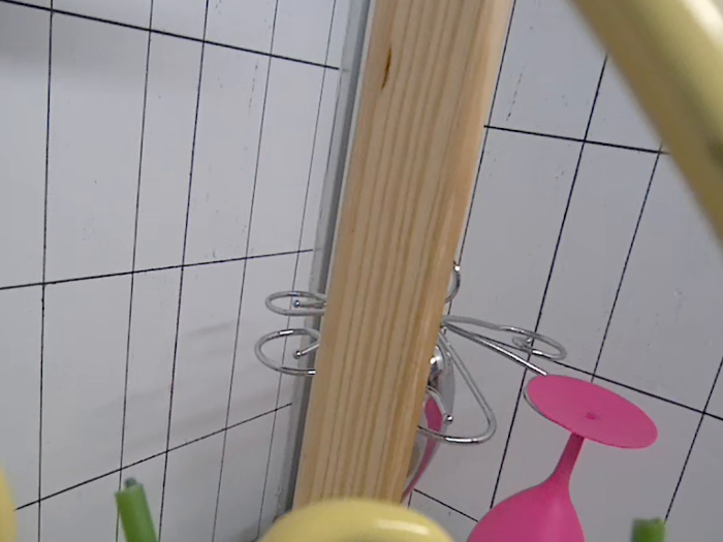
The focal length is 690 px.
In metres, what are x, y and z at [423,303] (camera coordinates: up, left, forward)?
(-0.013, -0.022, 0.272)

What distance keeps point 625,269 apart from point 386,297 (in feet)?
1.178

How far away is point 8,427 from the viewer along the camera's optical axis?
1.423ft

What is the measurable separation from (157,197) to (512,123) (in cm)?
29.5

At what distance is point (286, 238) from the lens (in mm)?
652

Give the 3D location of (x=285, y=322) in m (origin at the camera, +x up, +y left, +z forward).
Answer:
(-0.049, 0.077, 0.679)

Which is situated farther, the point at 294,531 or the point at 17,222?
the point at 17,222

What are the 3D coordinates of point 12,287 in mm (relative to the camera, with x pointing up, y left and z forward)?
(-9, 224, 417)

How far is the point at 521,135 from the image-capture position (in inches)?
24.11

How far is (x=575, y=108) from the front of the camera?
1.939 ft

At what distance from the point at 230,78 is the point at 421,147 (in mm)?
322

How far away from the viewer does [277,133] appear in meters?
0.609

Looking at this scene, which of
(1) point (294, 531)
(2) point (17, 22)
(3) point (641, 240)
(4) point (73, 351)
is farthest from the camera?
(3) point (641, 240)

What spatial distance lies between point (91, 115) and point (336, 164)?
273mm

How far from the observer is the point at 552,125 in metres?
0.600

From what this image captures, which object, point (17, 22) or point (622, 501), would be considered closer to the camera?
point (17, 22)

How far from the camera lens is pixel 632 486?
1.954ft

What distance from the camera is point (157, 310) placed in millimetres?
530

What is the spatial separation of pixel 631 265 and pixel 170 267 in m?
0.353

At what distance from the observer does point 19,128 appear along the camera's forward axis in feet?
1.316

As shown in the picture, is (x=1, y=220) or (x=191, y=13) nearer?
(x=1, y=220)

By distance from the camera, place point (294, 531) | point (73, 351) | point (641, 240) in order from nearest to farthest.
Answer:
point (294, 531), point (73, 351), point (641, 240)

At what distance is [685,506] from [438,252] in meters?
0.421
